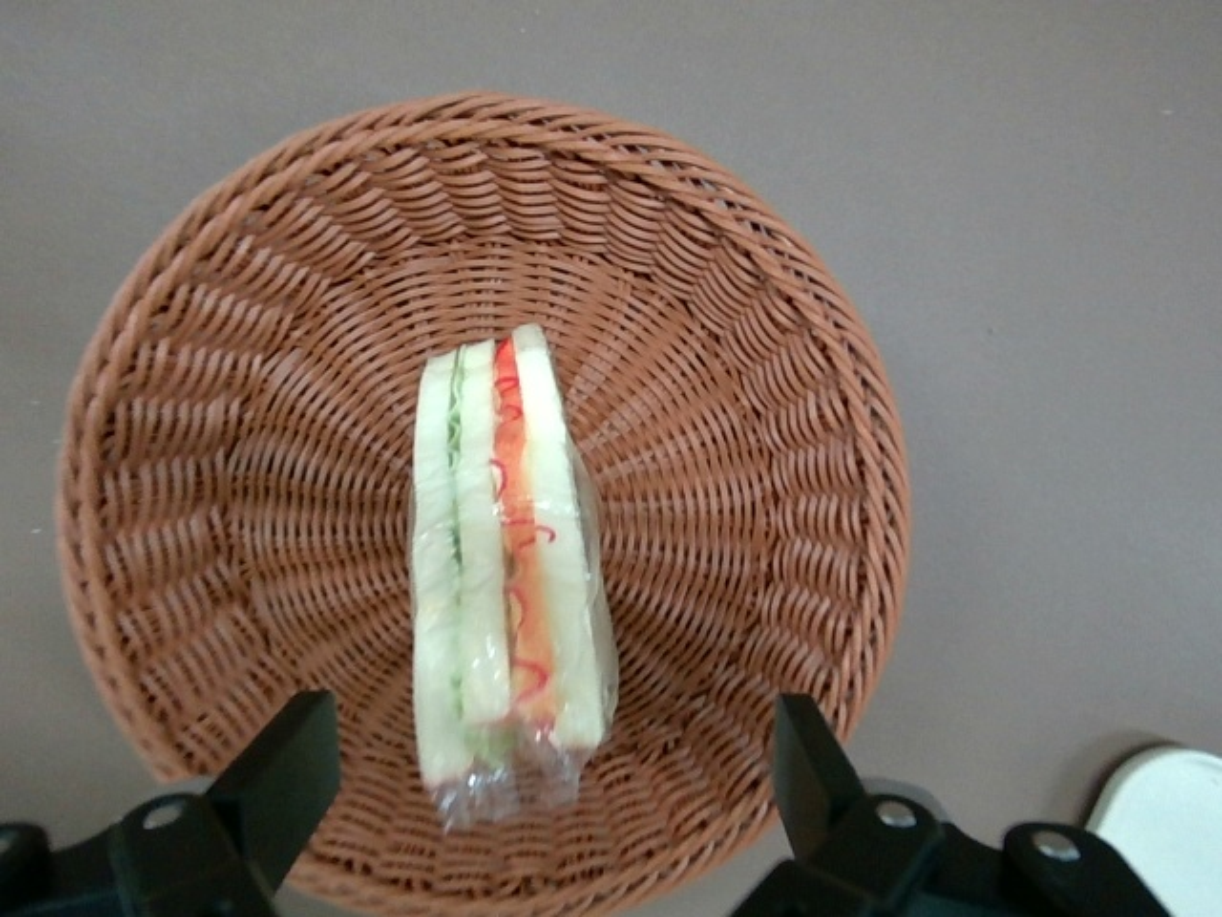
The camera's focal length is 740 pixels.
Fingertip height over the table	151 mm.
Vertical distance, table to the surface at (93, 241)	0 mm.
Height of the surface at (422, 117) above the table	53 mm.
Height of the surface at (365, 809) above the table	31 mm.
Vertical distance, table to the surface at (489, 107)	56 mm.
